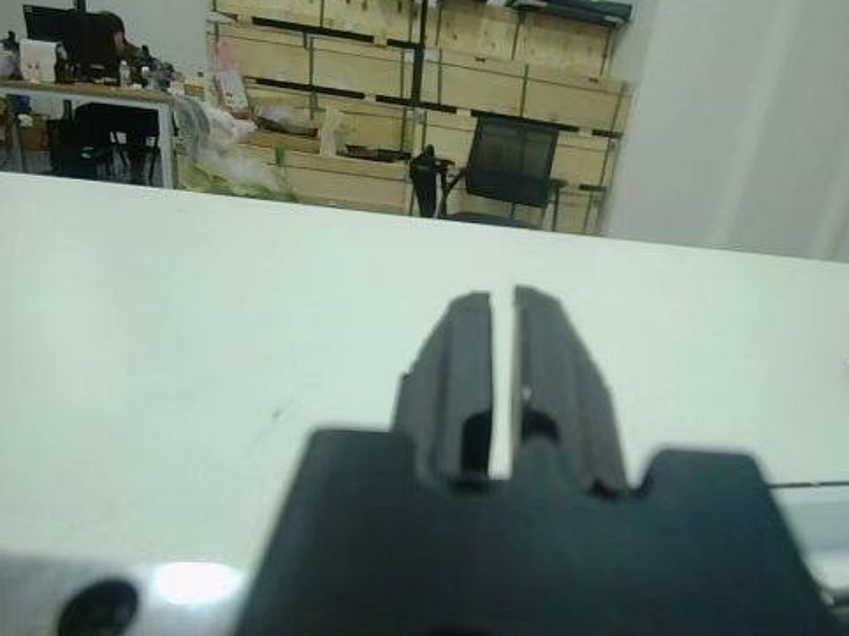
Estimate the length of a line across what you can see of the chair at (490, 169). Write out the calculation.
Physical size ≈ 62.0 cm
Edges: (410, 164), (548, 174)
Apparent size = sqrt((548 - 410)^2 + (174 - 164)^2) = 138 px
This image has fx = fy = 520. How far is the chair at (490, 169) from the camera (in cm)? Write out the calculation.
Depth = focal length * physical size / apparent size = 520 * 62.0 / 138 = 233.6 cm
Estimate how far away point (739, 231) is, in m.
2.650
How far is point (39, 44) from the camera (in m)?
2.506
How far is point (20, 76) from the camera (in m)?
2.564
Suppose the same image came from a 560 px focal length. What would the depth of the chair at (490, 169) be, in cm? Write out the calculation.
Depth = focal length * physical size / apparent size = 560 * 62.0 / 138 = 251.6 cm
